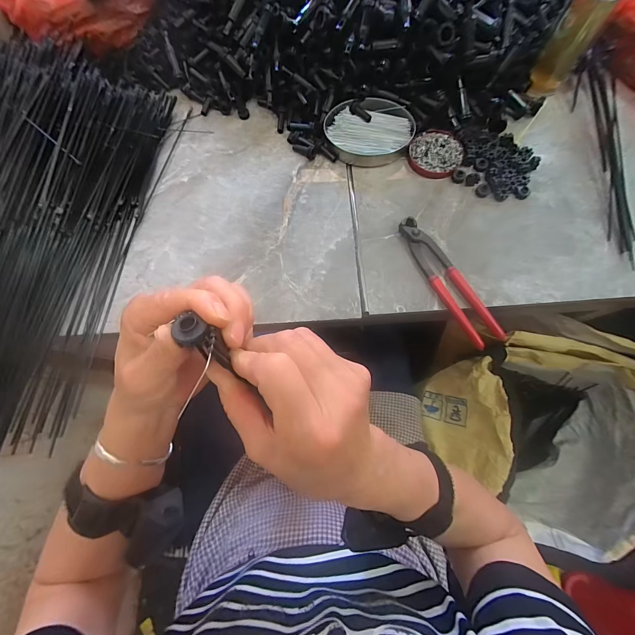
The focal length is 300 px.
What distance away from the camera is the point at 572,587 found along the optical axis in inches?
32.29

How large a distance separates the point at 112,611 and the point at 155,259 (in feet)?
1.25

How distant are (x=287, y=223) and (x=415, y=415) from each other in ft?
1.37

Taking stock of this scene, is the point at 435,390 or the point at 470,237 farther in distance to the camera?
the point at 435,390

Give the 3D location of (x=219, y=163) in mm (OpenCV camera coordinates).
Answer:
(-156, -244, 474)

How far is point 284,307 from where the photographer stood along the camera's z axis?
16.00 inches

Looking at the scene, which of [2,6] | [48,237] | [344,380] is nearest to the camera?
[344,380]

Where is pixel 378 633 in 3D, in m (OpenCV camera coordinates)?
(0.044, 0.232, 0.219)

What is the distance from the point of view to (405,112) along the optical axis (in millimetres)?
463

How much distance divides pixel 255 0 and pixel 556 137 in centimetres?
50.9

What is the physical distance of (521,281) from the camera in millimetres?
403

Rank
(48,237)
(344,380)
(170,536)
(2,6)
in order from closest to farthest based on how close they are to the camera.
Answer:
(344,380), (170,536), (48,237), (2,6)

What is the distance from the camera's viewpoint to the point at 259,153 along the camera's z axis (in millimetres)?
476

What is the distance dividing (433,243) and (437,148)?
16.5cm

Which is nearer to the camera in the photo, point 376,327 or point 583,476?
point 583,476

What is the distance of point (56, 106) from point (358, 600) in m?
0.68

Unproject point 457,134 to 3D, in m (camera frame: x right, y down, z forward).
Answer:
(0.216, -0.282, 0.463)

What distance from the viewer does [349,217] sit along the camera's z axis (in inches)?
17.49

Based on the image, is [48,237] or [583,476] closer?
[48,237]

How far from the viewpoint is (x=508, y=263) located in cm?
41.0

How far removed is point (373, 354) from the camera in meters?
0.81

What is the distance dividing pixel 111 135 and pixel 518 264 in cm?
61.3

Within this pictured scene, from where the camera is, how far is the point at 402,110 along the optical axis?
18.29 inches
